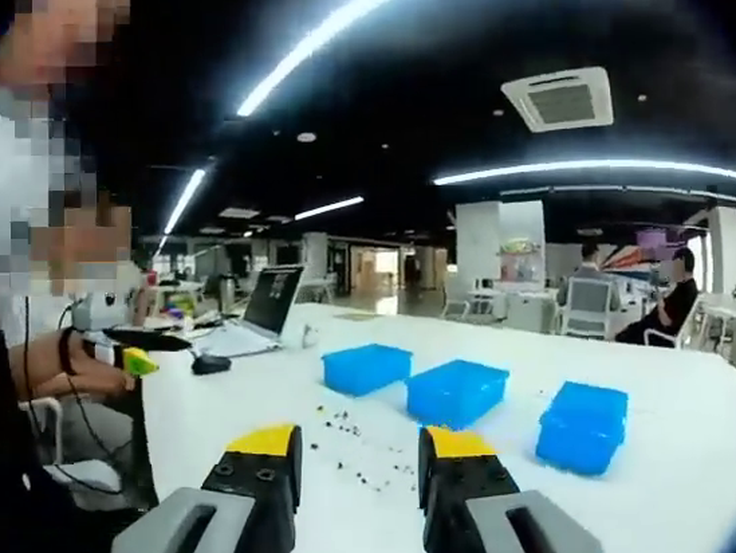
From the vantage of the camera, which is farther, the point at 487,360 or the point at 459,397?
the point at 487,360

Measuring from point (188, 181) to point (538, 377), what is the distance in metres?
5.053

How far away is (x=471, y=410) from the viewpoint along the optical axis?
14.10 inches

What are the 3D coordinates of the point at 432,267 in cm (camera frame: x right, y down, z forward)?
(113.1, -16.0, 490.6)

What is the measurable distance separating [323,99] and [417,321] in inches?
90.94

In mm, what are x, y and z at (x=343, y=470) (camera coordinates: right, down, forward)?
(-26, 218, 265)

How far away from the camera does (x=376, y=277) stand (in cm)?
498.9

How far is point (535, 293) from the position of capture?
3.129 metres

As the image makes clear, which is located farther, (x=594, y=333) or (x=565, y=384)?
(x=594, y=333)

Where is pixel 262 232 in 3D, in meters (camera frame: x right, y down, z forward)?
(-1.991, -0.844, 5.062)

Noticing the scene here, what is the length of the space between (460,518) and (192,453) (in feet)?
1.162

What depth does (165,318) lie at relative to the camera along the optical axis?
1.119m

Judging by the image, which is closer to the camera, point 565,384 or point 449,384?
point 565,384

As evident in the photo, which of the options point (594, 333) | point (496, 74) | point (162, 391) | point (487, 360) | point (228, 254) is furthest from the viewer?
point (228, 254)

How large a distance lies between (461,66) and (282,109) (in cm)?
178.1

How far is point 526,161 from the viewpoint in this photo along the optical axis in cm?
317.9

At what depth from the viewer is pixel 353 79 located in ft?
6.719

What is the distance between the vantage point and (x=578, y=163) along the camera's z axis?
2649 mm

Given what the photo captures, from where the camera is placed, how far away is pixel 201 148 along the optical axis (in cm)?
299.1

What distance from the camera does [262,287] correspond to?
982 mm

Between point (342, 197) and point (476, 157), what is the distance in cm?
246.1

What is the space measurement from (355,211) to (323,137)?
198.8cm

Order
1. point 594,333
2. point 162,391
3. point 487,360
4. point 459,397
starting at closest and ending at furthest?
point 459,397 < point 162,391 < point 487,360 < point 594,333
